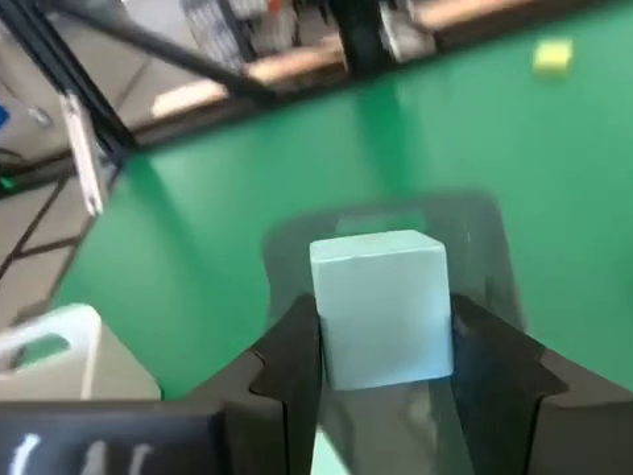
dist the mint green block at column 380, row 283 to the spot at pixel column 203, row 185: 17 inches
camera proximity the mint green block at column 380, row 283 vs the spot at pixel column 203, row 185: the mint green block at column 380, row 283
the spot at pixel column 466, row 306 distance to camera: 4 inches
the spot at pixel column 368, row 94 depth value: 20 inches
